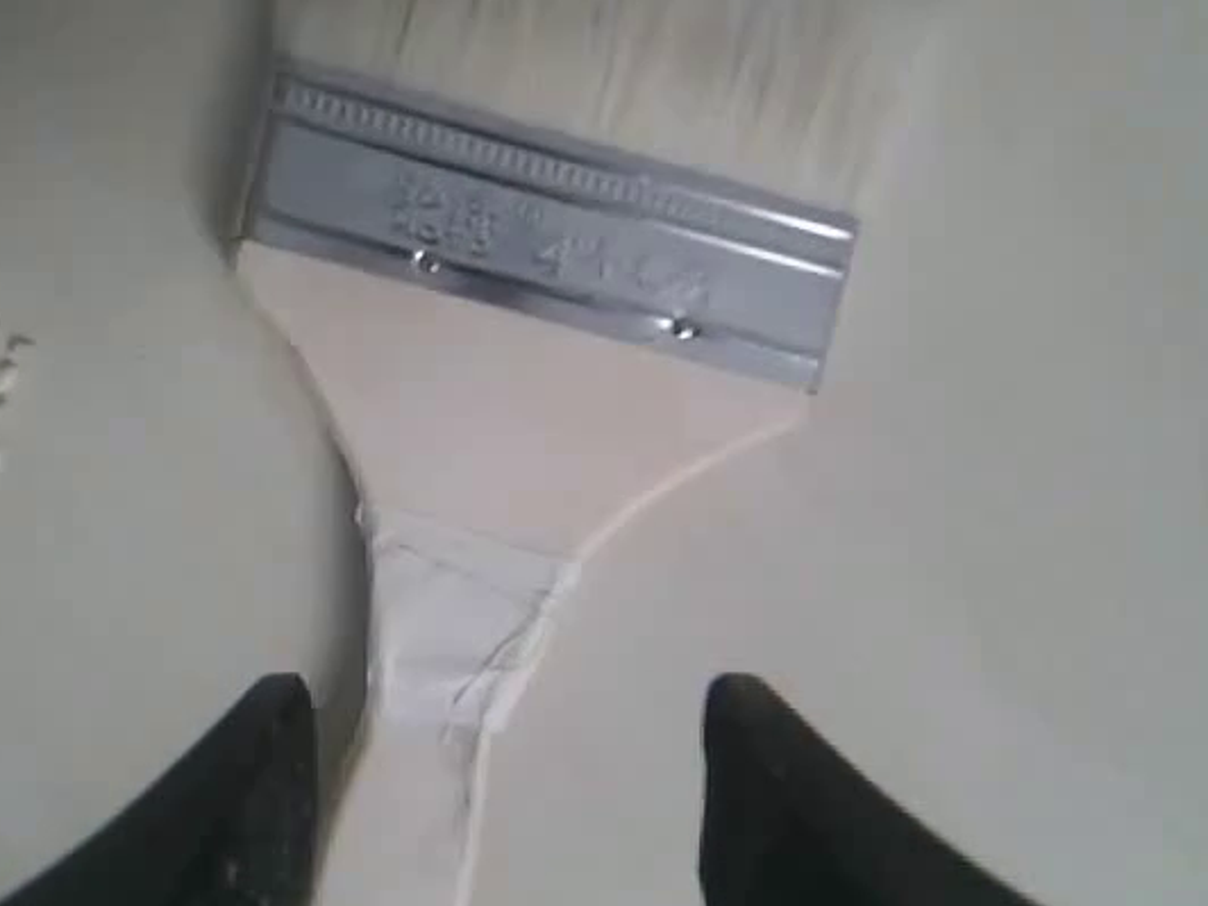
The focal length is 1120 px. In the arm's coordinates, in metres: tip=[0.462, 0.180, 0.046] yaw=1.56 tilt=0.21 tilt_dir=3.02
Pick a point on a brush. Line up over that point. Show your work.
Brush: at (616, 144)
Where the gripper would land: (496, 590)
Gap right in the image: about 0.018 m
Gap up in the image: about 0.074 m
Image right, in the arm's axes = (cos(yaw), sin(yaw)) = (cos(1.56), sin(1.56)) = (0.011, 1.000)
Image up, in the arm's axes = (-sin(yaw), cos(yaw)) = (-1.000, 0.011)
Move = gap right * image right + gap up * image up = 0.018 * (0.011, 1.000) + 0.074 * (-1.000, 0.011) = (-0.074, 0.019) m
Target = tip + move = (0.462, 0.180) + (-0.074, 0.019) = (0.388, 0.199) m
Length of the move = sqrt((-0.074)^2 + 0.019^2) = 0.076 m
Lined up before the move (within 0.02 m)? 0.076 >= 0.02, so no
